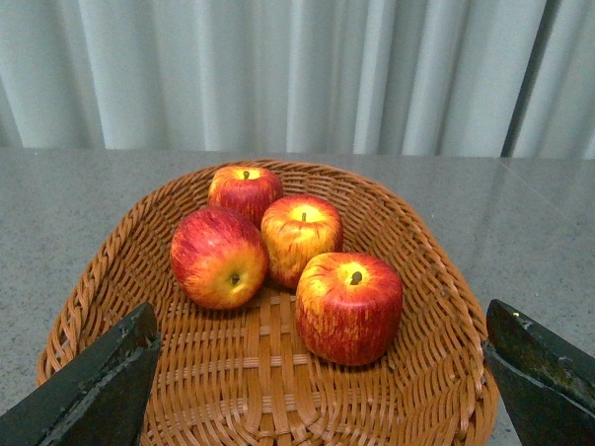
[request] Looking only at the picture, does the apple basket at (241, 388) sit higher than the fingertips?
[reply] no
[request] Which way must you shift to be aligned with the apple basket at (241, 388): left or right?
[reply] left
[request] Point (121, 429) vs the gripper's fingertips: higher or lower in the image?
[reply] lower
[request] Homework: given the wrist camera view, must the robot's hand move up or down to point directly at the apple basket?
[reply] down
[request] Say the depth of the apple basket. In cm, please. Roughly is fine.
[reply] 25
